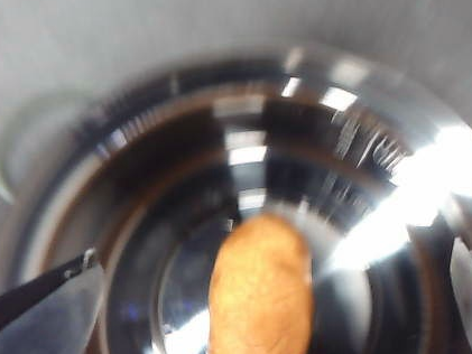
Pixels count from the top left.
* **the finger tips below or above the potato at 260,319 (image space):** above
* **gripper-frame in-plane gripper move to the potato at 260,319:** left 0.9 centimeters, down 7.9 centimeters
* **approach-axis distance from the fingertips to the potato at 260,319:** 7.9 centimeters
